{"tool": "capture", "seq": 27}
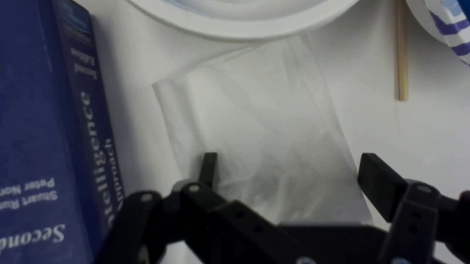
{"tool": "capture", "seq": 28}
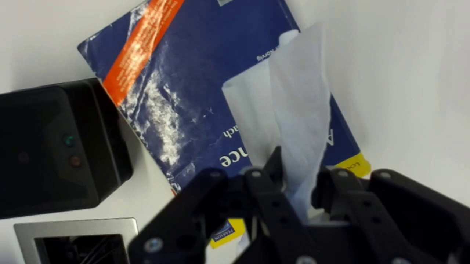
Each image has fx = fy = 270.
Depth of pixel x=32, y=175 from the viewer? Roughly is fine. 10 inches
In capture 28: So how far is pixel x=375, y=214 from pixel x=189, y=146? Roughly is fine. 8 inches
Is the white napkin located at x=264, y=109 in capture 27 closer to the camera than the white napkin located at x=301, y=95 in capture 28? no
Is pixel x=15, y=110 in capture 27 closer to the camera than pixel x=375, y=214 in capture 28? no
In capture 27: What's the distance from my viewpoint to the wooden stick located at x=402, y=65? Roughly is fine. 7 inches
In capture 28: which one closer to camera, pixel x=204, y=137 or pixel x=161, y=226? pixel x=161, y=226
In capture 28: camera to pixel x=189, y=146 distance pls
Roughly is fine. 10 inches
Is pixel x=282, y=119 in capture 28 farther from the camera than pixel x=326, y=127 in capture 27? no
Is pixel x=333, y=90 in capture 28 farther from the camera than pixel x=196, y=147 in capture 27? yes
